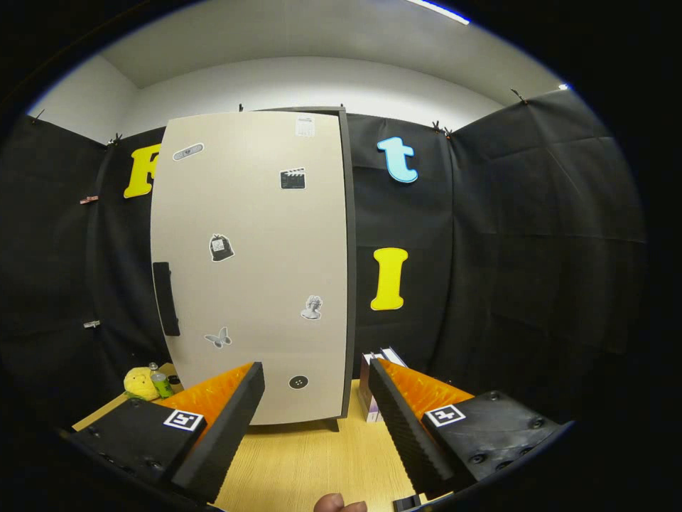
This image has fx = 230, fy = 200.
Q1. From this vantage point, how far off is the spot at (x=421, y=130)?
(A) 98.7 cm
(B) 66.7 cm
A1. (A)

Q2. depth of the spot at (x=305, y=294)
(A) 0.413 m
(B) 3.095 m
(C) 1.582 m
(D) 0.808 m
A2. (A)

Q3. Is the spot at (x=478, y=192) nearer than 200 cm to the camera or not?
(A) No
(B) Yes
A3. (B)

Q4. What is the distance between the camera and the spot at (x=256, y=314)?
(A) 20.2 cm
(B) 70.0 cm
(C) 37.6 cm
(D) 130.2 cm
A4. (C)

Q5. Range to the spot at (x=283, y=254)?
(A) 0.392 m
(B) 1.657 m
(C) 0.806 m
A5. (A)

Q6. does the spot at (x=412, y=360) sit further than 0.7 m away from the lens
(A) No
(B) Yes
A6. (B)

